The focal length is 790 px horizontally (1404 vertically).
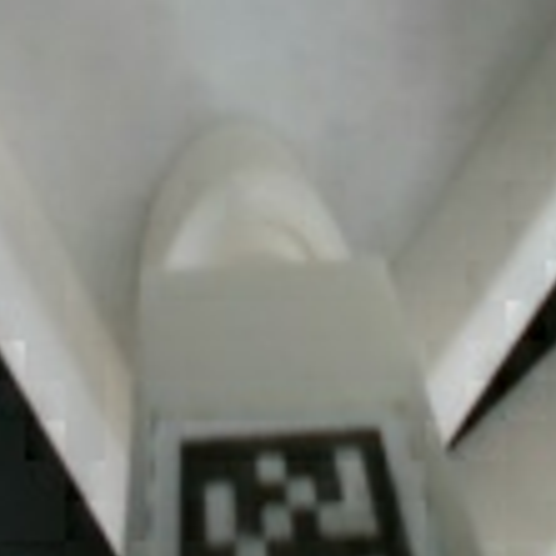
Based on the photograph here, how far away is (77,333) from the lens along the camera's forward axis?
0.384ft

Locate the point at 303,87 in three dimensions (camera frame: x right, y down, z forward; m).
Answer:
(0.004, -0.018, 0.134)

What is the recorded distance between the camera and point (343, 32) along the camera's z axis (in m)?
0.134

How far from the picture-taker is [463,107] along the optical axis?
5.54 inches

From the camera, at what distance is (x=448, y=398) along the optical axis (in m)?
0.124

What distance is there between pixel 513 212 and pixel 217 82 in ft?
0.160

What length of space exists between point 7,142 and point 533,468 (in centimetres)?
8.8

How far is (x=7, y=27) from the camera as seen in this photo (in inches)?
4.85

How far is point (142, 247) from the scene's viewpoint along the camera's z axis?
0.131 meters

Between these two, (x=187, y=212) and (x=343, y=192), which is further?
(x=343, y=192)

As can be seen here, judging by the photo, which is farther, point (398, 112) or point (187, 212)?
point (398, 112)

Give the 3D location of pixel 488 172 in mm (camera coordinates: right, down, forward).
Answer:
(37, -10, 140)

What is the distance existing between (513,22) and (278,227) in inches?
2.07

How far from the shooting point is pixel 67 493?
0.456ft

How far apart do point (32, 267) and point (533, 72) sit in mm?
87

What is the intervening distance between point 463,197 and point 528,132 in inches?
0.50

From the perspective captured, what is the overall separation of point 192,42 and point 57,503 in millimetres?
52

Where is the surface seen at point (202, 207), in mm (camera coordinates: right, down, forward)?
(-11, -6, 113)

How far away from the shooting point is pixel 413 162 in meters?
0.140

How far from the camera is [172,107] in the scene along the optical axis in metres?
0.130
